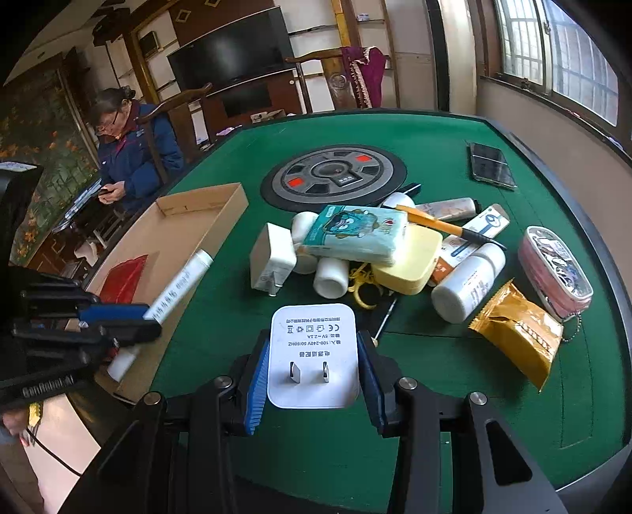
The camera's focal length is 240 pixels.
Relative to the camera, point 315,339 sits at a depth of 10.5 centimetres.
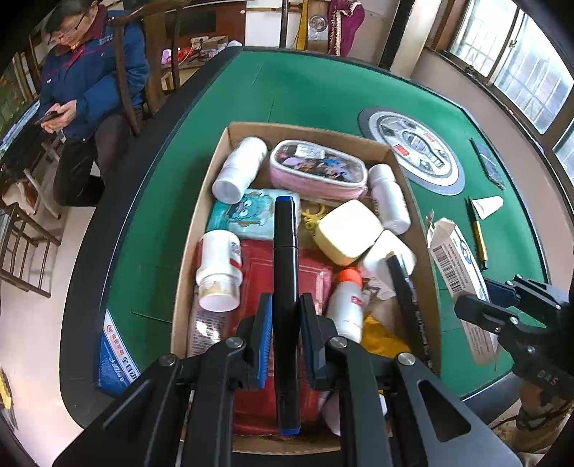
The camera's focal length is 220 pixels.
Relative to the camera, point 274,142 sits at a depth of 24.2 centimetres.
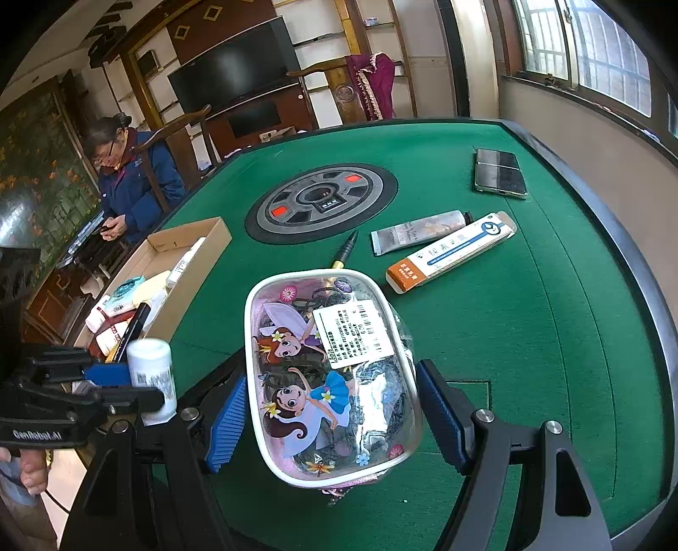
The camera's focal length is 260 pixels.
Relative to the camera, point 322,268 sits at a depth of 25.7 centimetres.
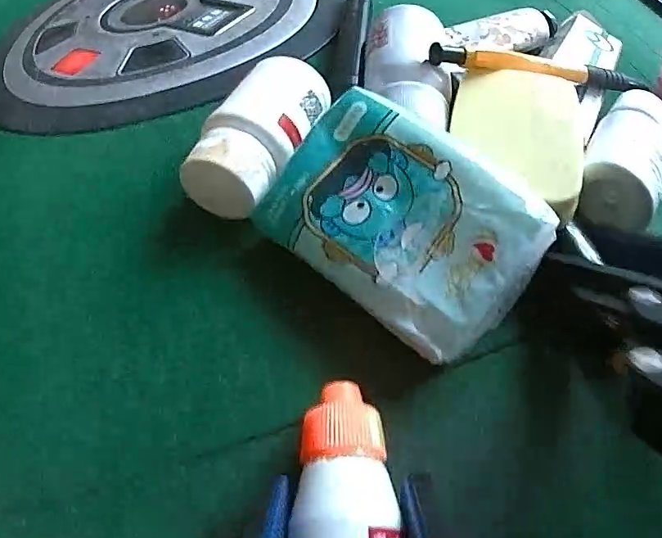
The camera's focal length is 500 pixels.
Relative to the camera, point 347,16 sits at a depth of 24.0 centimetres.
